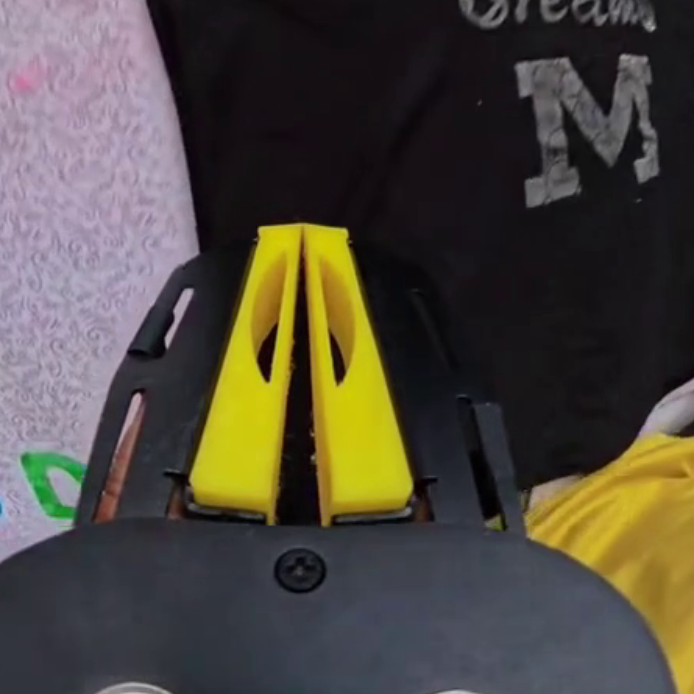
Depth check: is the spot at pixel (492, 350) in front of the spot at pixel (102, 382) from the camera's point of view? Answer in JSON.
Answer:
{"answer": false}
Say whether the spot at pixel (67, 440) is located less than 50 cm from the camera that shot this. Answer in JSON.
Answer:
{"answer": true}
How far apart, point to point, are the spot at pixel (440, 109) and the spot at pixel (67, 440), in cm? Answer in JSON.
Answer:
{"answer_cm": 28.5}
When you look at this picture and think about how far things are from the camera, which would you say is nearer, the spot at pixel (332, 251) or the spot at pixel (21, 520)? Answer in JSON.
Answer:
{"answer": "spot at pixel (332, 251)"}
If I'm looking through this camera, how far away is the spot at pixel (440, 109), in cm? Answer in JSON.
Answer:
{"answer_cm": 22.1}
